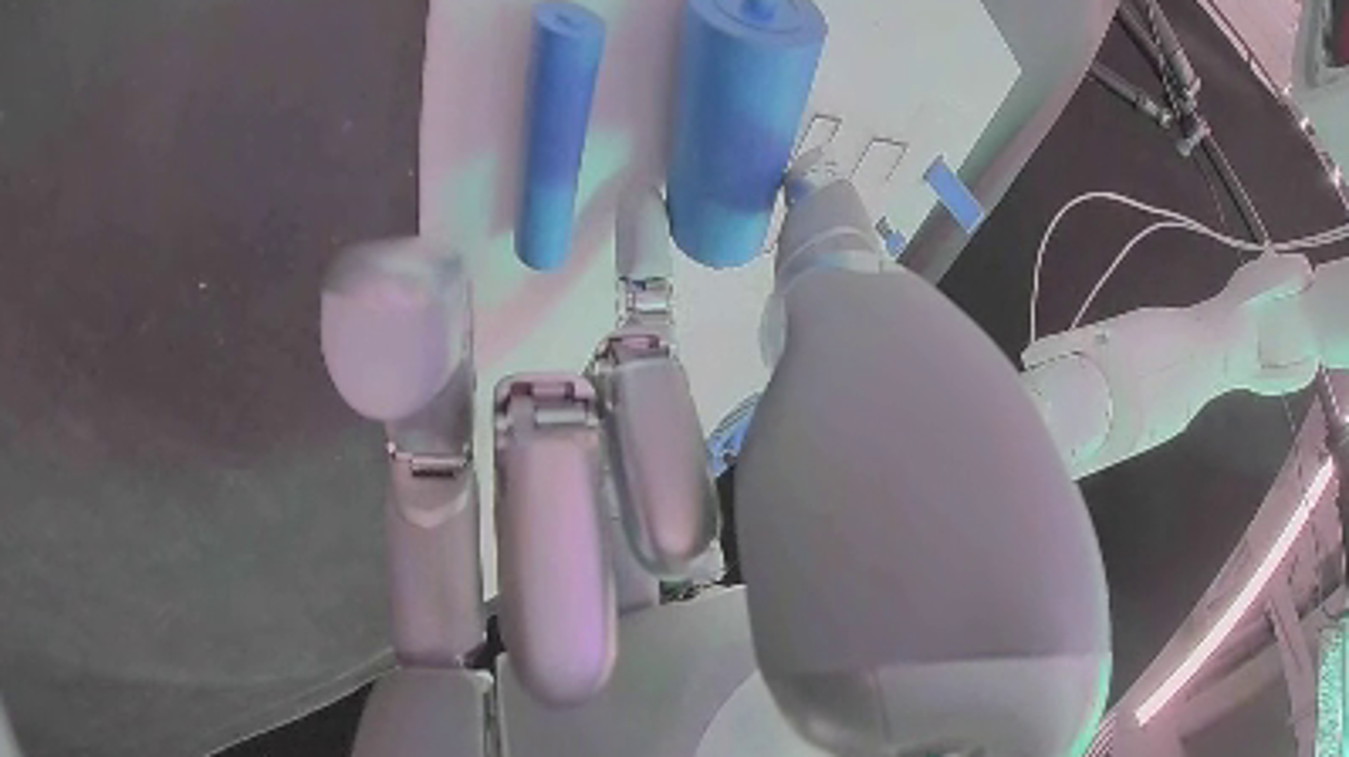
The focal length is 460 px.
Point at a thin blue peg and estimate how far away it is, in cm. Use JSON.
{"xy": [559, 126], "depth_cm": 8.2}
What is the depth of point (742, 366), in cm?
30.1
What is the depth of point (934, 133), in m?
0.255
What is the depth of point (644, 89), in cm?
10.8
